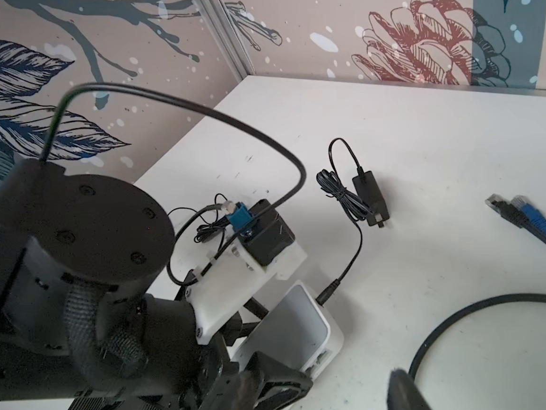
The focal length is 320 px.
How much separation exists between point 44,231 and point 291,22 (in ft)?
2.03

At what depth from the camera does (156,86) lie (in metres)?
0.73

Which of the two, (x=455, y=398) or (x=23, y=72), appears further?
(x=23, y=72)

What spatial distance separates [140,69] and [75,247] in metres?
0.66

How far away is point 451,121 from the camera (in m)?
0.40

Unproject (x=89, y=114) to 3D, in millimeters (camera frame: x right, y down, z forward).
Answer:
(-344, -162, 670)

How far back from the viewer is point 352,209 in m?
0.34

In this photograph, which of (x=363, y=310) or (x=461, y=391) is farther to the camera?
(x=363, y=310)

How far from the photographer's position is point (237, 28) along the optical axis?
29.87 inches

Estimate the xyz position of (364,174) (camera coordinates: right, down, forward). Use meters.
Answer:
(0.111, -0.034, 0.368)

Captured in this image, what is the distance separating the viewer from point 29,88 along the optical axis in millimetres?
608

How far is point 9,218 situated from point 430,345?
11.02 inches

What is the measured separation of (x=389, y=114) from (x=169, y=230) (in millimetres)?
396

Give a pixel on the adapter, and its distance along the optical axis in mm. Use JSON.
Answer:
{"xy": [370, 198], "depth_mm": 338}

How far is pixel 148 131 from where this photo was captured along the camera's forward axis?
748 millimetres

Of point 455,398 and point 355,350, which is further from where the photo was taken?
point 355,350

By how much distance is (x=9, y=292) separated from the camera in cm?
15.1

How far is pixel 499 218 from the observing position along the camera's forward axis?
0.956 ft
